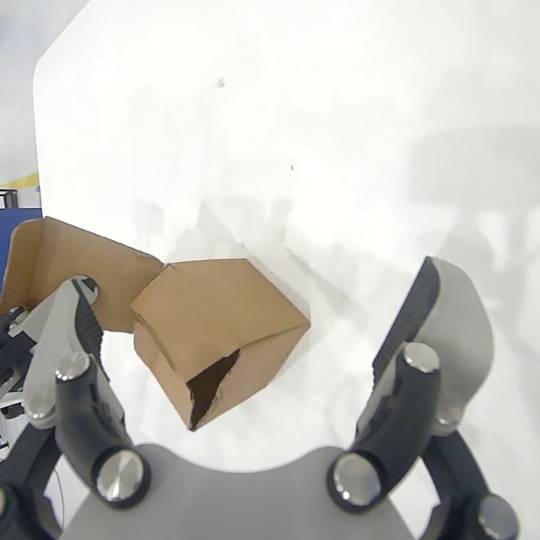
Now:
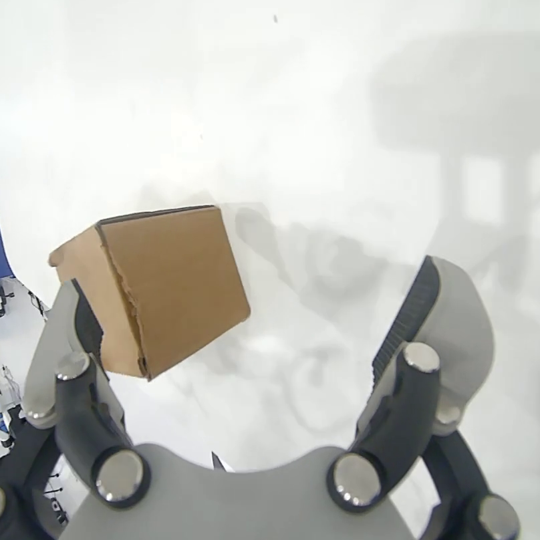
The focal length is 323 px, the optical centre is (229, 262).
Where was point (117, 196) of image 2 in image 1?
hidden
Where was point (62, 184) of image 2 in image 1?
hidden
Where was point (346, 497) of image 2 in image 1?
on the gripper
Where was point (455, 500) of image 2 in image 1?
on the gripper
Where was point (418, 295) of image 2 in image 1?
on the gripper
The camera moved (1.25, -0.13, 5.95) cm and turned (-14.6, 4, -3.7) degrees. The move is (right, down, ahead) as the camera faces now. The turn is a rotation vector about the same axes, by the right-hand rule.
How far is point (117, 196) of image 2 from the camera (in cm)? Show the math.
Same point in image 1: hidden, so can't triangulate
Depth ≈ 28.4 cm
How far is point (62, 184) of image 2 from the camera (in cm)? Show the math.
Same point in image 1: hidden, so can't triangulate
Depth ≈ 35.5 cm
